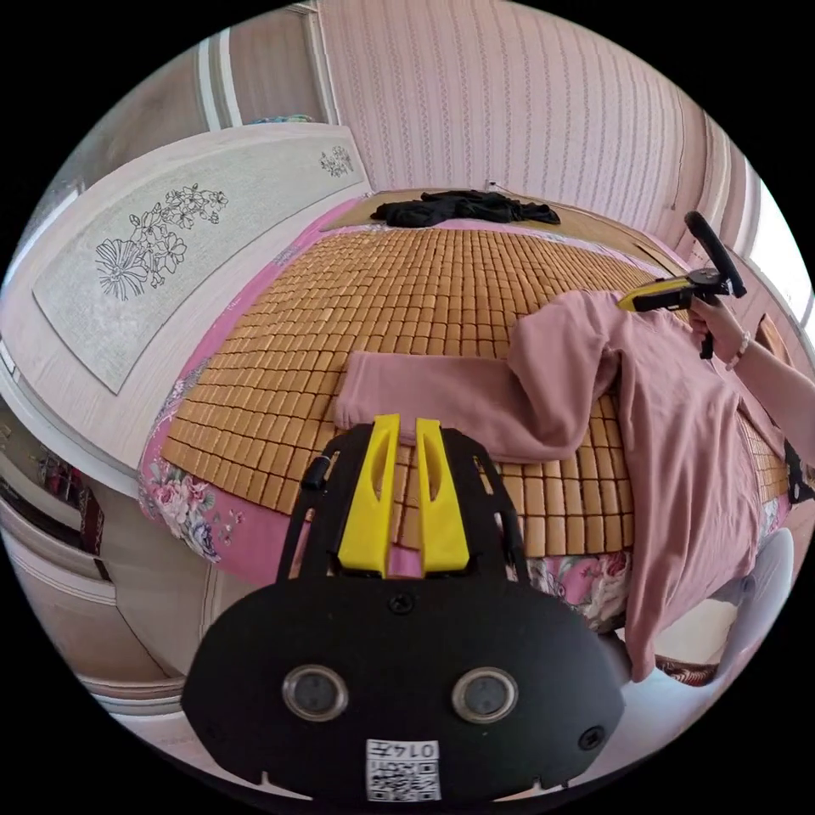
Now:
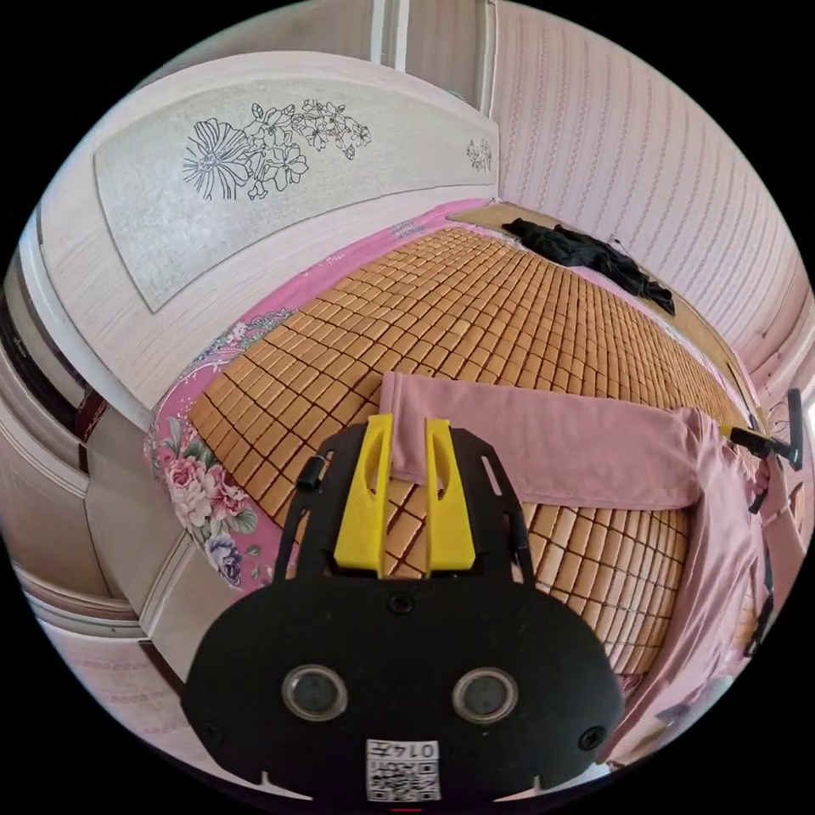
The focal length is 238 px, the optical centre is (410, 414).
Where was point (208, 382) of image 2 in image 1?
[168, 429]
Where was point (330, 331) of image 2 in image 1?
[238, 358]
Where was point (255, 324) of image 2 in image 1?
[189, 377]
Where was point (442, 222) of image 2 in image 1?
[316, 237]
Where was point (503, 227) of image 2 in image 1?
[371, 217]
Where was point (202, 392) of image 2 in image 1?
[167, 437]
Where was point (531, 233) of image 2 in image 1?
[391, 213]
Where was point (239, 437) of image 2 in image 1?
[195, 450]
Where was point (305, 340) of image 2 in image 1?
[223, 371]
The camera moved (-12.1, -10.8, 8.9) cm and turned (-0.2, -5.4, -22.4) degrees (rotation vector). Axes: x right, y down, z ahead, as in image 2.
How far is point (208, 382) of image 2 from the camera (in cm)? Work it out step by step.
Same point in image 1: (168, 429)
Lens distortion: too large to triangulate
Estimated depth ≈ 29.4 cm
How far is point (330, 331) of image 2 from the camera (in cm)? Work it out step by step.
Same point in image 1: (238, 358)
Lens distortion: too large to triangulate
Estimated depth ≈ 35.3 cm
